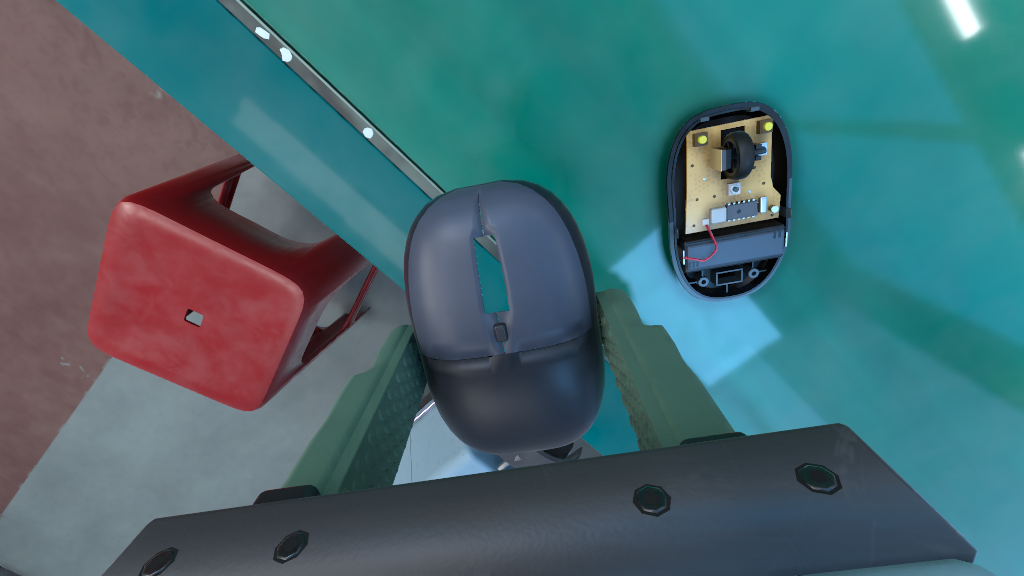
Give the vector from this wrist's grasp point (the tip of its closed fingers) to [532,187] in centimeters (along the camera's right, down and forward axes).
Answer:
(0.7, -4.7, -2.6)

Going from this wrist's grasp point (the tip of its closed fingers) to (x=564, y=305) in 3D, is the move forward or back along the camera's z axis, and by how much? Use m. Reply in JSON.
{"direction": "back", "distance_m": 0.028}

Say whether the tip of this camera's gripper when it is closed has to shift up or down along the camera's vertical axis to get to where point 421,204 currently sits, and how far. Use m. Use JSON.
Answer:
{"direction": "up", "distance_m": 0.063}

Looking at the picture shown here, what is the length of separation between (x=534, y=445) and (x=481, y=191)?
0.293ft

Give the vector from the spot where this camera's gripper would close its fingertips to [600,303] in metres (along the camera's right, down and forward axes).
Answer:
(0.030, -0.011, -0.016)

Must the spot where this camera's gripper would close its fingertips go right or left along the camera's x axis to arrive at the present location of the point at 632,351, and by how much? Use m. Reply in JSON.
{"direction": "right", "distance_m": 0.032}

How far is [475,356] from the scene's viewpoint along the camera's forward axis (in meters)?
0.127

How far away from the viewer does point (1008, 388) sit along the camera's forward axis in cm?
27.4

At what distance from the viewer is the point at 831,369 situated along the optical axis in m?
0.271

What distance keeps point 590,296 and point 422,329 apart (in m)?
0.054

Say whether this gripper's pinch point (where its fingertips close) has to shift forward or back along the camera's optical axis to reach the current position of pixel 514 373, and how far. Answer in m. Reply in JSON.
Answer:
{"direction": "back", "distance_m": 0.024}

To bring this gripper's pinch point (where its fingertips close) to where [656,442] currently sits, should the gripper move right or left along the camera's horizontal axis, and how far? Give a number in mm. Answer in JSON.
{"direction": "right", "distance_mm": 29}

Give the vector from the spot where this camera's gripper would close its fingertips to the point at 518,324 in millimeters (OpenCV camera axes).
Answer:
(3, -5, -28)

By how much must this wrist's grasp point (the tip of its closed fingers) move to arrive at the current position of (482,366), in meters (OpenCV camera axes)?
(-0.008, 0.008, -0.024)

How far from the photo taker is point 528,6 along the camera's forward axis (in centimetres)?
19.5

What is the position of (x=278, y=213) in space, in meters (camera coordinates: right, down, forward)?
(-0.565, -0.180, 0.999)

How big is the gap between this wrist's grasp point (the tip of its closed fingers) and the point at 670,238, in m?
0.123

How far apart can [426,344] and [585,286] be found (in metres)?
0.053

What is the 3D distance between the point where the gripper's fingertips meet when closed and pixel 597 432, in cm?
17.7

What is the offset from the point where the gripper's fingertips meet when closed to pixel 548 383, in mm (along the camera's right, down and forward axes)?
(12, 14, -23)
